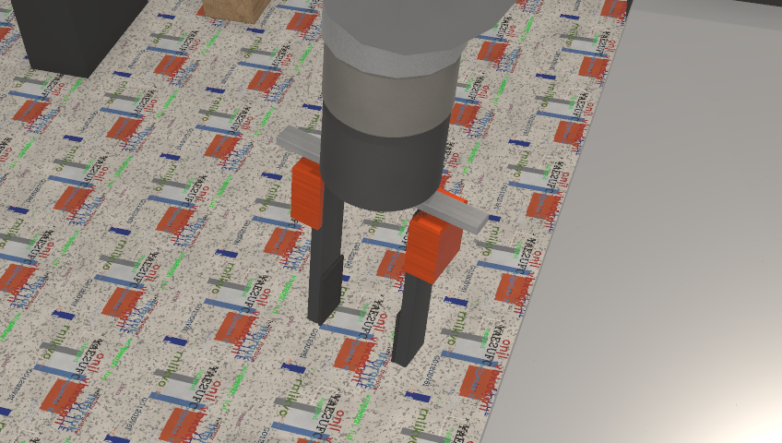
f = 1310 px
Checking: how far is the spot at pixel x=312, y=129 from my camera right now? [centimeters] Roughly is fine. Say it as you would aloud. two hundred seventy-three centimetres
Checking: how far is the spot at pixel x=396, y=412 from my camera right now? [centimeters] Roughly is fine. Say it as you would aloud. two hundred nineteen centimetres
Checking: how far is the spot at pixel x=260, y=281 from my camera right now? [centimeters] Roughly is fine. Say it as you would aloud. two hundred forty-three centimetres
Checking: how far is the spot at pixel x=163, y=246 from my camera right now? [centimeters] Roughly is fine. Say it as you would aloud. two hundred fifty-one centimetres
